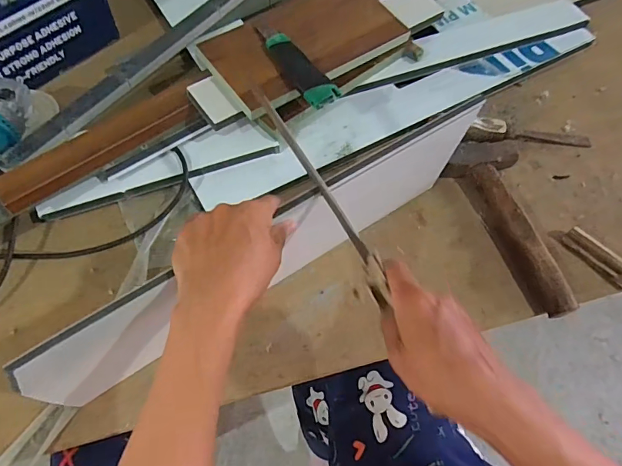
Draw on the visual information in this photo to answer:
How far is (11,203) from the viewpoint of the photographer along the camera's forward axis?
0.468 metres

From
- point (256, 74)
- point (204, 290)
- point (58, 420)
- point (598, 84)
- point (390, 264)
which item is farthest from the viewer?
point (598, 84)

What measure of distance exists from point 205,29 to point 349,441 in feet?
1.993

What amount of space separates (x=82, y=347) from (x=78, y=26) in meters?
0.512

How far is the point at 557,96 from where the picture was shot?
679 mm

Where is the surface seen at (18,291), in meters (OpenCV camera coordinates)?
(-0.337, 0.067, 0.484)

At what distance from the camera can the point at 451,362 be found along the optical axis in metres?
0.290

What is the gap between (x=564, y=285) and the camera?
502 mm

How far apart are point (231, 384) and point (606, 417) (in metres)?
0.943

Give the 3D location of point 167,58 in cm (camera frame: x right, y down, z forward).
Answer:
(-21.4, -26.0, 63.7)

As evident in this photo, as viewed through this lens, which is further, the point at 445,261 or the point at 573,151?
the point at 573,151

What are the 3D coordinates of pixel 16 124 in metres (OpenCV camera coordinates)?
(-0.373, -0.138, 0.532)

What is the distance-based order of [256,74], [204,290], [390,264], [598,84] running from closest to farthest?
[204,290] → [390,264] → [256,74] → [598,84]

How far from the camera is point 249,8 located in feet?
2.286

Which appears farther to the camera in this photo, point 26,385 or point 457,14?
point 457,14

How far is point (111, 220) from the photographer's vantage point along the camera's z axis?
54.1cm

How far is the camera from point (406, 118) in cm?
60.3

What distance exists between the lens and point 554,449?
0.880 feet

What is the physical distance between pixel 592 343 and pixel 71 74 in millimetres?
1244

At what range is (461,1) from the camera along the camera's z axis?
72.8 centimetres

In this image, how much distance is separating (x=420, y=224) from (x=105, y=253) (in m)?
0.394

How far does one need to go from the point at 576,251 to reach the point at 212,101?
48.3 cm

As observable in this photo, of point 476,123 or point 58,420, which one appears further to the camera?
point 476,123
